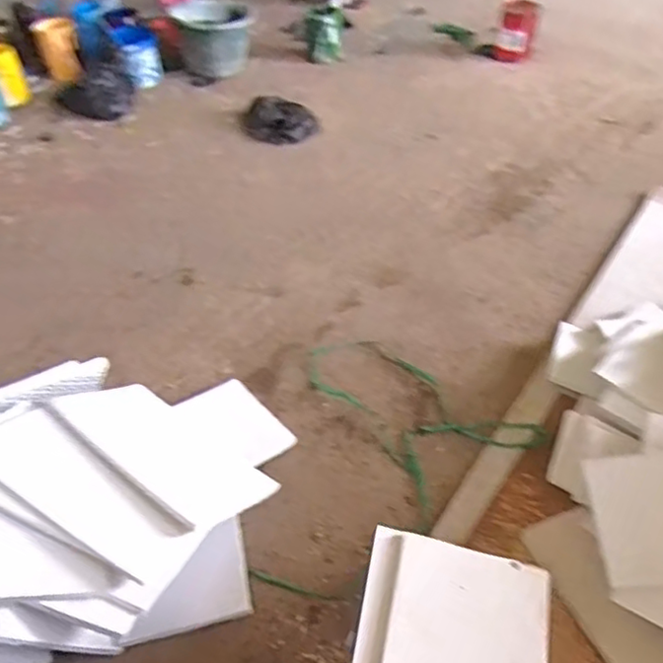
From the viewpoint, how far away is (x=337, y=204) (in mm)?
1304

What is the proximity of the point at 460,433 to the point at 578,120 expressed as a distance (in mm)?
979

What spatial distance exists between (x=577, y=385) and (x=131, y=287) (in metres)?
0.793

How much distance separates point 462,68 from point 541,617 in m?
1.530

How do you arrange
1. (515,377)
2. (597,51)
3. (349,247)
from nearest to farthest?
1. (515,377)
2. (349,247)
3. (597,51)

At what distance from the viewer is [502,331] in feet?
3.523

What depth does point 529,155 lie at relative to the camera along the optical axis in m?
1.440

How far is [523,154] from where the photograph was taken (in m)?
1.449

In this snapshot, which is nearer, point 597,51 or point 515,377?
point 515,377

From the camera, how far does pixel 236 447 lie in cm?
90.0

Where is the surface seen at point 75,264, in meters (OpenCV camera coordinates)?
(-0.491, -0.128, 1.205)

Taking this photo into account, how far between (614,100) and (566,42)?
355 millimetres

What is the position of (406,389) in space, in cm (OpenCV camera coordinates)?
(12.0, 9.1, 99.6)

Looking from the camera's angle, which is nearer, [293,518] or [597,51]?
[293,518]

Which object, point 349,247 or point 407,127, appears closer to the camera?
point 349,247

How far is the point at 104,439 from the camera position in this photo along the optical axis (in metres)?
0.828

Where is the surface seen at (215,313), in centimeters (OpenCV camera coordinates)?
(-20.9, -3.3, 113.0)

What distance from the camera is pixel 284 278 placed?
3.849 ft

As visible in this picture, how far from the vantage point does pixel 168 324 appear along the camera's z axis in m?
1.115

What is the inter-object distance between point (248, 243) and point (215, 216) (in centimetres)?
11.0

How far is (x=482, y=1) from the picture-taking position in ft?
6.621

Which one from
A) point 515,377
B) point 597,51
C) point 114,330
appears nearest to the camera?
point 515,377

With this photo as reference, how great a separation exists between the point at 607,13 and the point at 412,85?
721mm
